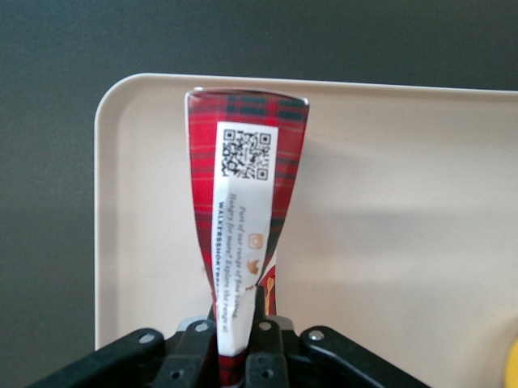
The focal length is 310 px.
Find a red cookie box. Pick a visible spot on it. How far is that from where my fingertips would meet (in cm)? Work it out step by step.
Where the fingertips would meet: pixel (237, 298), depth ≈ 16.3 cm
Red cookie box: pixel (246, 185), depth ≈ 9.8 cm
Ahead = object depth - fingertip depth = 9.8 - 16.3 = -6.5 cm
Right of the fingertips ≈ 0.8 cm
Down from the fingertips ≈ -5.6 cm
Straight-line distance = sqrt(ahead^2 + right^2 + down^2) = sqrt((-6.5)^2 + 0.8^2 + (-5.6)^2) = 8.6 cm
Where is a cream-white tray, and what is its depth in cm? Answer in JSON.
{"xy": [389, 202], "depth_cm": 23.1}
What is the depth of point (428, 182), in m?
0.232
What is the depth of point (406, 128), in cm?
22.9
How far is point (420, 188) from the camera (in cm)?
23.2
